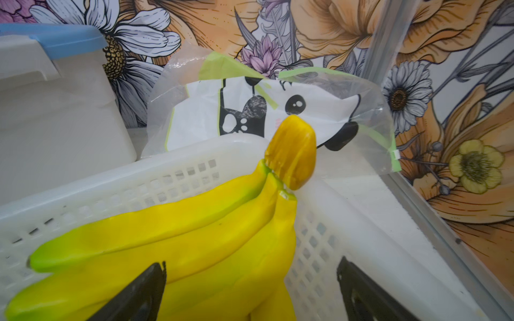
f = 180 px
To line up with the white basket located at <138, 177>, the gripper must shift left.
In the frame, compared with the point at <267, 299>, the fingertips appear higher.
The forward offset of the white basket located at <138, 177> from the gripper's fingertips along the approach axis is 7.9 cm.
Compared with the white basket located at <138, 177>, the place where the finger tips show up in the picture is lower.
